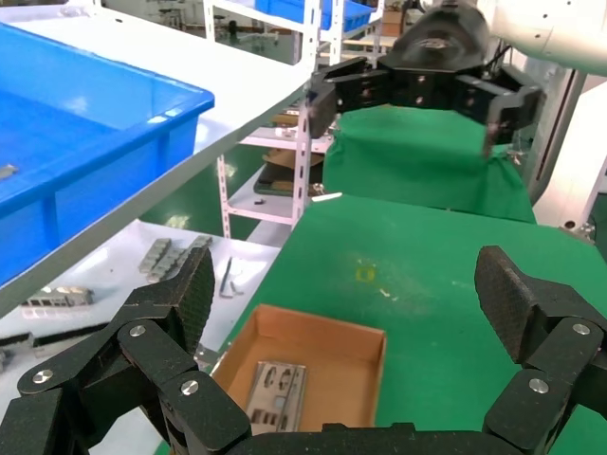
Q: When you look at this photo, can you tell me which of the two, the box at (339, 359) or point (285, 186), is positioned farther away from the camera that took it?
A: Point (285, 186) is the more distant one.
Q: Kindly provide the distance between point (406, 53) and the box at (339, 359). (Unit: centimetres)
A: Somewhere around 40.0 centimeters.
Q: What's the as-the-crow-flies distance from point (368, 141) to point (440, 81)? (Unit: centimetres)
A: Just about 111.9 centimeters.
